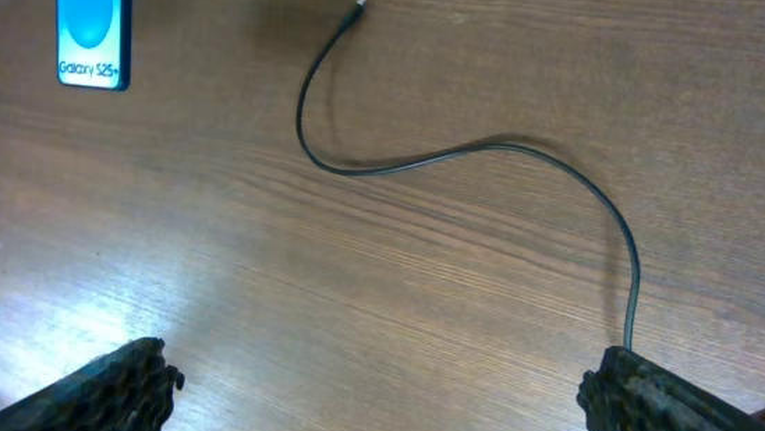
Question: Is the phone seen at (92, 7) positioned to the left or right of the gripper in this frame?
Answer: left

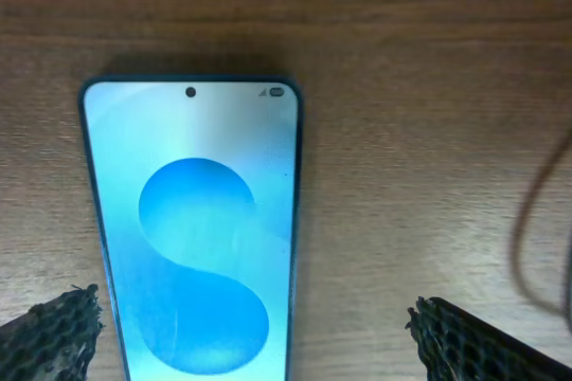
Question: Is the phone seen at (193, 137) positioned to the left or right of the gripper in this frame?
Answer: left

